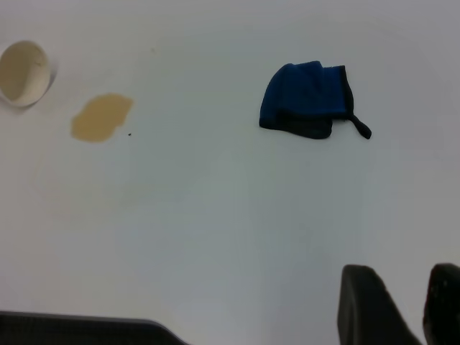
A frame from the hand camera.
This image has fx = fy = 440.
depth from camera for the cup
Tell me briefly. -> Looks like 25 inches.
Could you tell me how far apart the brown stain at column 104, row 113 and the blue rag at column 307, row 95 really are? Tell me briefly. -> It's about 11 inches.
Guess how far the blue rag is from the lens. Tell me briefly. -> Roughly 24 inches.
Before I go further, how long is the brown stain at column 104, row 113? Tell me briefly. -> 4 inches, roughly.
